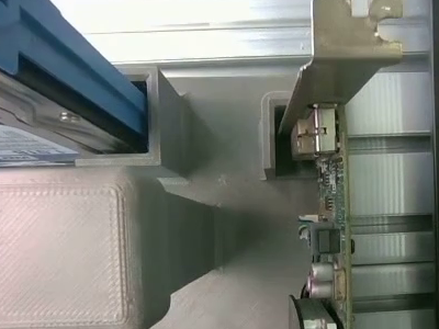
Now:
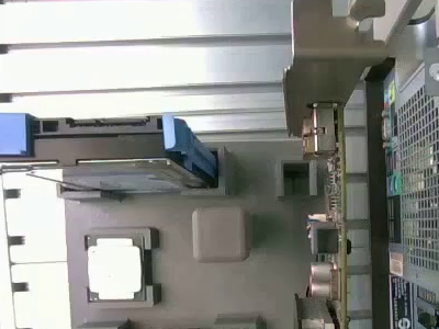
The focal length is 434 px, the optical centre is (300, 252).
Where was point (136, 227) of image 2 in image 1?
hidden
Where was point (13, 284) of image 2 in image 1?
out of view
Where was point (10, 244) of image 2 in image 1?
out of view
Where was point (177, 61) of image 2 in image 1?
[137, 2]
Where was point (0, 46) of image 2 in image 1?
out of view
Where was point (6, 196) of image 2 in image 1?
out of view
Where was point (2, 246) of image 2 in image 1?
out of view
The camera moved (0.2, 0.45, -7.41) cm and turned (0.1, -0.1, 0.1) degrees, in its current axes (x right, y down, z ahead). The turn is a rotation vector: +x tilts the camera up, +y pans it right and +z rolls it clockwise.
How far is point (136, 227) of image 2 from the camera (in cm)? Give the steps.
Match in image 1: hidden, so can't triangulate
Depth ≈ 28.0 cm
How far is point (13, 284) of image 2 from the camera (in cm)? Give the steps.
Match in image 1: out of view, so can't triangulate
Depth ≈ 28.2 cm
